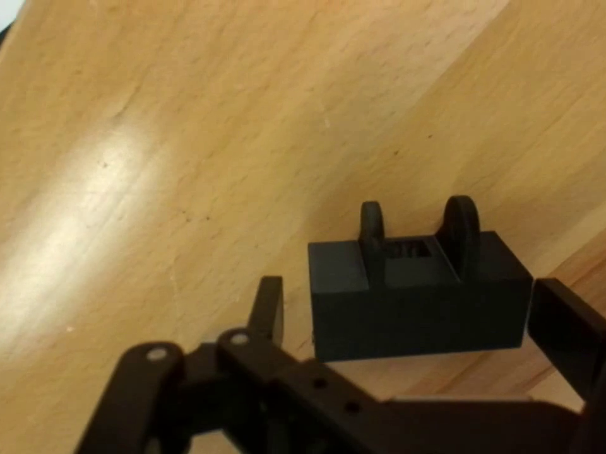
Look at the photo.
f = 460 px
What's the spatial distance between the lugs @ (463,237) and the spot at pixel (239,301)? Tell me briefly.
Roughly 92 mm in a straight line.

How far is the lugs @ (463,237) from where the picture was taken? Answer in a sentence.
It's about 155 mm away.

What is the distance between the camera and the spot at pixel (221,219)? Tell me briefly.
Roughly 174 mm from the viewpoint.

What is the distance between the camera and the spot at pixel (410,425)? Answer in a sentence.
Its depth is about 77 mm.

